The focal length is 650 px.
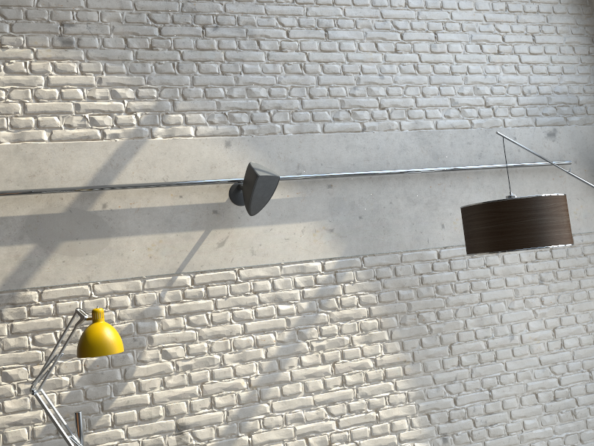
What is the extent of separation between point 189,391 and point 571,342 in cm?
265

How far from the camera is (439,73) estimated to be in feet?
14.5

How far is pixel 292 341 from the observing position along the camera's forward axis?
3.88m

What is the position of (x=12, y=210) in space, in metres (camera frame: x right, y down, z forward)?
(-1.51, -0.07, 3.41)

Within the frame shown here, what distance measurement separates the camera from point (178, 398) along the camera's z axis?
11.9ft

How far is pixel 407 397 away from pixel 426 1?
8.64 feet

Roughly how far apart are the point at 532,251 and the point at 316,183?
64.6 inches

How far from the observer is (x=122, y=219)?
3.60 m

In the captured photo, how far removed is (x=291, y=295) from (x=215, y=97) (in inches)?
49.8

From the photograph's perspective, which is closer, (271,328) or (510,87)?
(271,328)

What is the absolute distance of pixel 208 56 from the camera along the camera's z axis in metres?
3.86

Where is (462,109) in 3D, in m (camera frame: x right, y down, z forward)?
(1.13, -0.77, 4.45)

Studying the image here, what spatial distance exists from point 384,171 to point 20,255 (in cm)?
220

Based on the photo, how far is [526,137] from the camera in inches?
181

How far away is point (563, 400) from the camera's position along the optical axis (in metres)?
4.48

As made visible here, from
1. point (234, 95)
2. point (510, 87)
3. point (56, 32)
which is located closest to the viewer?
point (56, 32)

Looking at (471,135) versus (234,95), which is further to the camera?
(471,135)

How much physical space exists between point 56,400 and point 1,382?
29cm

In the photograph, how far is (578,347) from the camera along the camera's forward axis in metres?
4.57

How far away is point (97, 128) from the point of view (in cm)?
360

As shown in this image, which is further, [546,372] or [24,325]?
[546,372]

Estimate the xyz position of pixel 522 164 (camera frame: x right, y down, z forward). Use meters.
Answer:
(1.55, -0.40, 4.50)

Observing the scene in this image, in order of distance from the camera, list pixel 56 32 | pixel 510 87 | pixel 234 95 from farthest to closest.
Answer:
pixel 510 87
pixel 234 95
pixel 56 32
